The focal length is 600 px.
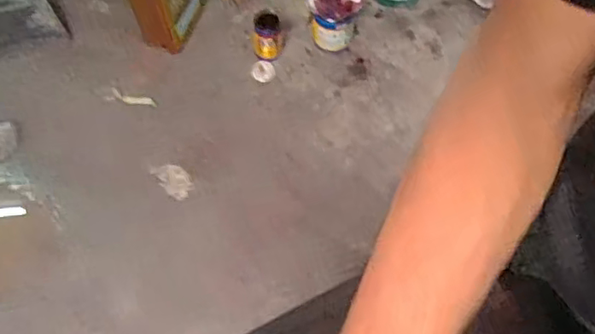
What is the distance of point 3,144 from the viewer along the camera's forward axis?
131.8 cm

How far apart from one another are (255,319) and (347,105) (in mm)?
573

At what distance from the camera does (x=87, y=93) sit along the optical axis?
1399 millimetres

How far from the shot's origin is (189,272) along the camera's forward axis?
1304 mm

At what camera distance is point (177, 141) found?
1413 mm

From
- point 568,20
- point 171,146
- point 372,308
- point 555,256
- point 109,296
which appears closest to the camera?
point 568,20

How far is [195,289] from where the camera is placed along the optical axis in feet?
4.227

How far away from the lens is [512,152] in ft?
1.083

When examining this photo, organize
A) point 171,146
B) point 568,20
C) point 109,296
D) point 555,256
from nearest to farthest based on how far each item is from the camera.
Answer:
1. point 568,20
2. point 555,256
3. point 109,296
4. point 171,146

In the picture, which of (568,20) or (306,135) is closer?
(568,20)

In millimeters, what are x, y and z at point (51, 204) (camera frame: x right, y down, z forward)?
(-529, 80, 1298)

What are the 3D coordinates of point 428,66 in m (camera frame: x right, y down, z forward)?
(0.335, -0.258, 1.528)

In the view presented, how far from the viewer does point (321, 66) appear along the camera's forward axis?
1.536 m

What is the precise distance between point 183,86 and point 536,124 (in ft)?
4.047

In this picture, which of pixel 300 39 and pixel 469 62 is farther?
pixel 300 39

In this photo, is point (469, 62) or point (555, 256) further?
point (555, 256)

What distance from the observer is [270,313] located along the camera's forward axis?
126.6cm

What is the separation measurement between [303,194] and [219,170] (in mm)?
204

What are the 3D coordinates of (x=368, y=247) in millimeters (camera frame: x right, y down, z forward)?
(158, 178, 1348)

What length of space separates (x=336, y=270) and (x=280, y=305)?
0.476ft

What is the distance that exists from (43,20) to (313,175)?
0.760 metres

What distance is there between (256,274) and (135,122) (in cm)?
45.9

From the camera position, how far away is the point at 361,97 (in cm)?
151.7
